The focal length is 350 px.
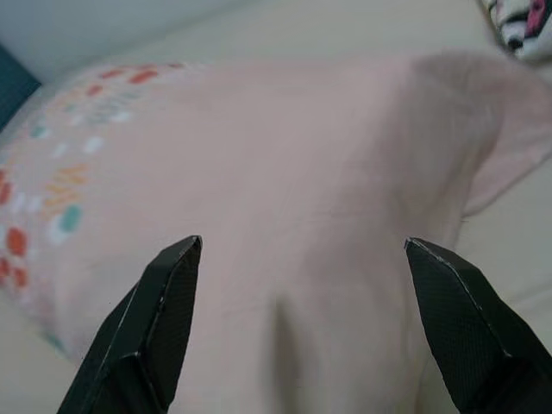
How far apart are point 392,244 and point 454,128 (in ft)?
0.420

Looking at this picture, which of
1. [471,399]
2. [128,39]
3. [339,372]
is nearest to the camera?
[471,399]

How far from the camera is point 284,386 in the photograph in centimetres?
17.1

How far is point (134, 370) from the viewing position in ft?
0.217

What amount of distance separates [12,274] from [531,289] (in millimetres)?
417

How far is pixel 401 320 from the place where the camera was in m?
0.204

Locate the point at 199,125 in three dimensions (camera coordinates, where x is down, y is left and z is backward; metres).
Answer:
(-0.060, 0.061, -0.274)

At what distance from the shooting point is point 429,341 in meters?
0.096

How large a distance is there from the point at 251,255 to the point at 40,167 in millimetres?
264

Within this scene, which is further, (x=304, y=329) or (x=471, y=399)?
(x=304, y=329)

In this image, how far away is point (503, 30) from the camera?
0.374 m

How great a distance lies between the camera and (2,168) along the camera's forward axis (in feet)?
1.266

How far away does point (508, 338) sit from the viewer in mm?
69

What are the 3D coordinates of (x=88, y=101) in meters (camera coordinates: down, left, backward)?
(-0.113, 0.210, -0.388)

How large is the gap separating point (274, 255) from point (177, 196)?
0.280 ft

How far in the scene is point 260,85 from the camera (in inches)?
11.40

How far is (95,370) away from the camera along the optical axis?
0.208 feet

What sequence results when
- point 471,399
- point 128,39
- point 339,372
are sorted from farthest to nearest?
point 128,39 → point 339,372 → point 471,399

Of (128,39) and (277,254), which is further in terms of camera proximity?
(128,39)

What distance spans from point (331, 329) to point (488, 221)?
193 millimetres

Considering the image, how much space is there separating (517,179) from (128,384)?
34.7 cm

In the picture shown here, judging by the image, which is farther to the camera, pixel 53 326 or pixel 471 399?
pixel 53 326

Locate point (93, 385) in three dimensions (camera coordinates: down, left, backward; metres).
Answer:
(0.032, 0.032, -0.061)
